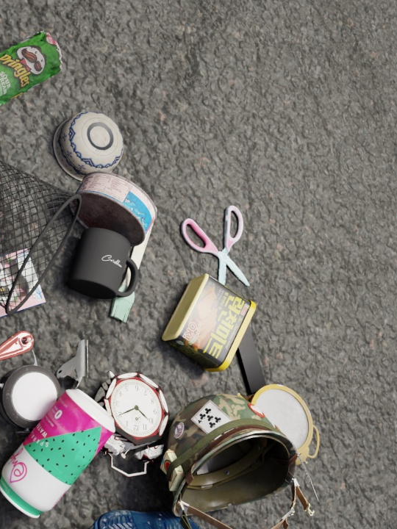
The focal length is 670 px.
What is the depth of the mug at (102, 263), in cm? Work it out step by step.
Edges: (103, 228), (103, 299)
True size parallel to the image plane ≈ 11.1 cm
Apparent size = 299 - 228 = 71 px
Depth = focal length × true size / apparent size = 670 × 11.1 / 71 = 104.7 cm
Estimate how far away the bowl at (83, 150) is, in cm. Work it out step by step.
Edges: (52, 145), (123, 145)
True size parallel to the image plane ≈ 11.6 cm
Apparent size = 123 - 52 = 71 px
Depth = focal length × true size / apparent size = 670 × 11.6 / 71 = 109.5 cm
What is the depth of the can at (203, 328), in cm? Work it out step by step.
Edges: (229, 289), (189, 357)
True size parallel to the image plane ≈ 12.9 cm
Apparent size = √((229 - 189)² + (357 - 289)²) = 79 px
Depth = focal length × true size / apparent size = 670 × 12.9 / 79 = 109.4 cm
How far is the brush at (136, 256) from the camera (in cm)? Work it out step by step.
Edges: (139, 198), (124, 323)
True size parallel to the image plane ≈ 20.8 cm
Apparent size = √((139 - 124)² + (323 - 198)²) = 126 px
Depth = focal length × true size / apparent size = 670 × 20.8 / 126 = 110.6 cm
